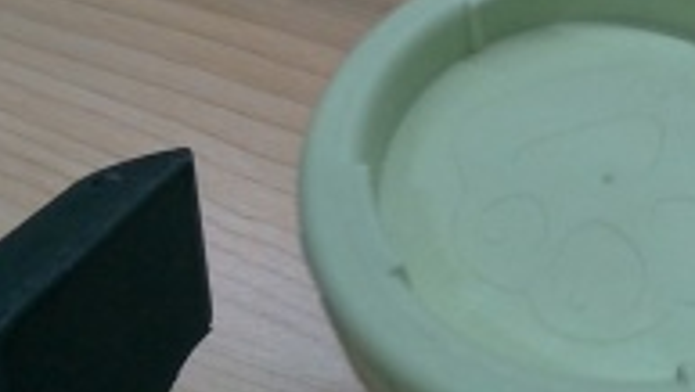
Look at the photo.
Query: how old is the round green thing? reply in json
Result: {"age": null, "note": "can't tell its age from the photo"}
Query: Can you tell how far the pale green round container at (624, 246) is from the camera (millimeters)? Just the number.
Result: 94
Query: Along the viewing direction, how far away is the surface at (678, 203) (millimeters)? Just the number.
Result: 96
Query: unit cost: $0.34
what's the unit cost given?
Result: $0.34 per unit
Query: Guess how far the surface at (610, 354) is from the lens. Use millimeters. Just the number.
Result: 87
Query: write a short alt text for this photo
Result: a pale green round object with a raised rim sits on a wood-grain surface, with a dark gripper finger at the left.
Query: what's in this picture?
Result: it's a slightly blurry close-up of a round, light green item with faint curved lines on its face, resting on a wood-look surface beside a black angular gripper part.
